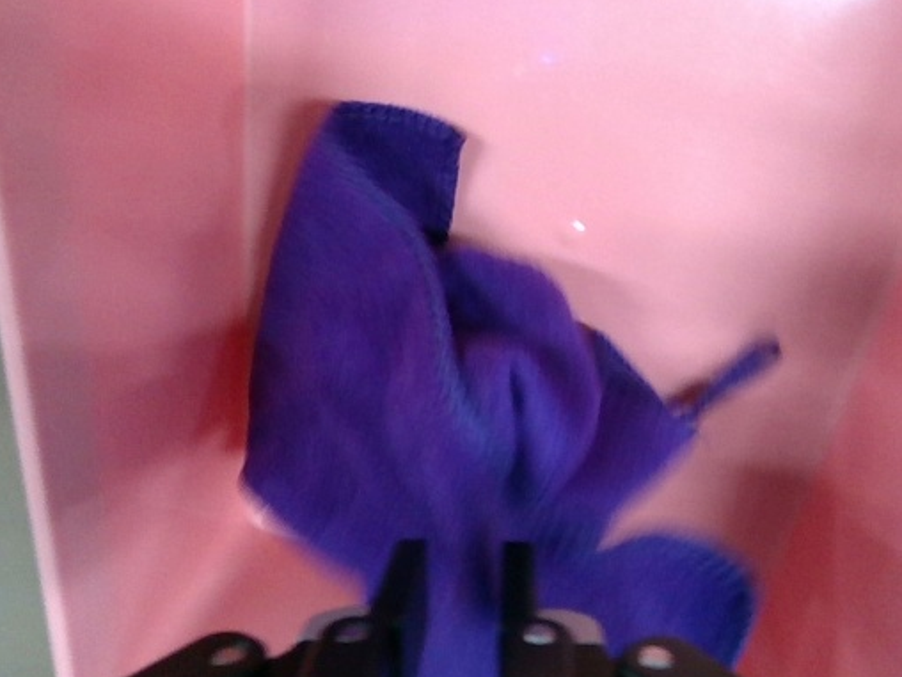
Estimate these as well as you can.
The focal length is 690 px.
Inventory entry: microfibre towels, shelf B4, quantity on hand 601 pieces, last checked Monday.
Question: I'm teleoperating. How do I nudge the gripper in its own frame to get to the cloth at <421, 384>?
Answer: Left: 1.3 centimeters / up: 4.4 centimeters / forward: 2.1 centimeters.

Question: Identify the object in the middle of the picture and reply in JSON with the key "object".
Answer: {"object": "purple cloth"}

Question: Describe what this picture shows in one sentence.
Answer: A black gripper is holding a piece of cloth with stitched edges and a small loop inside a smooth-walled container, with some motion blur.

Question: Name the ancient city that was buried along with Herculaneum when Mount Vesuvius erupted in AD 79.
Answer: Pompeii

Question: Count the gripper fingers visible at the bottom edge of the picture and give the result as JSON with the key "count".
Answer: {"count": 2}

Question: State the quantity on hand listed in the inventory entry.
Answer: 601 pieces

